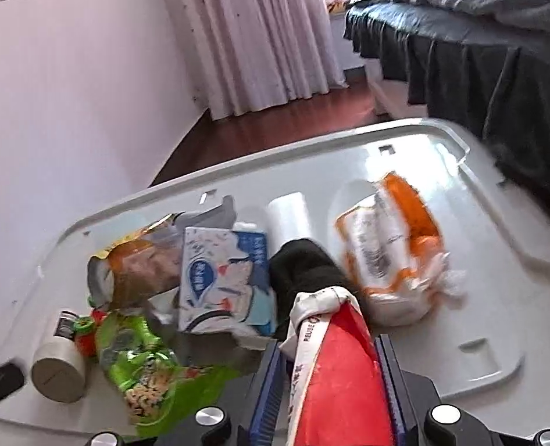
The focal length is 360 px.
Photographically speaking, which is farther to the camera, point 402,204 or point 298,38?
point 298,38

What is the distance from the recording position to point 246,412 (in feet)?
0.258

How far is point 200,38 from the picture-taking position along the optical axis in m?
1.879

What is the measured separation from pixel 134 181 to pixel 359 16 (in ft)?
3.258

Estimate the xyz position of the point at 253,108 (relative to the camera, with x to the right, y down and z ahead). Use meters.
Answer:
(-0.147, -0.696, 2.106)

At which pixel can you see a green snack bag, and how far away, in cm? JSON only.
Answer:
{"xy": [140, 366], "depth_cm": 20.1}

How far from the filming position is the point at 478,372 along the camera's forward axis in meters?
0.161

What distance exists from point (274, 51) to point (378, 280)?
1.987 meters

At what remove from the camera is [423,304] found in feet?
0.632

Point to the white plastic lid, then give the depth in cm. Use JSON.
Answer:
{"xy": [530, 302], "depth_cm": 18.4}

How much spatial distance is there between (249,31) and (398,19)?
4.618 feet

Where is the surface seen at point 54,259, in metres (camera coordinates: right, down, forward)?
(-0.351, 0.047, 0.486)

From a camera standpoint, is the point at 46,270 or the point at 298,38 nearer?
the point at 46,270

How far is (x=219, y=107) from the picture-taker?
2114 mm

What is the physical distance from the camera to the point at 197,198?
1.521 feet

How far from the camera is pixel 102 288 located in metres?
0.236

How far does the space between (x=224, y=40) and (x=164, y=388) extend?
205.8 cm

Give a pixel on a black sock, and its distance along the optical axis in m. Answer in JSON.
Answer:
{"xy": [309, 267], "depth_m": 0.215}

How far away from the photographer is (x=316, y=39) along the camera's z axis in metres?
1.873

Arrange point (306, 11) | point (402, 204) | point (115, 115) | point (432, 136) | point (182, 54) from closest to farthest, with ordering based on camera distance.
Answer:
point (402, 204), point (432, 136), point (115, 115), point (306, 11), point (182, 54)
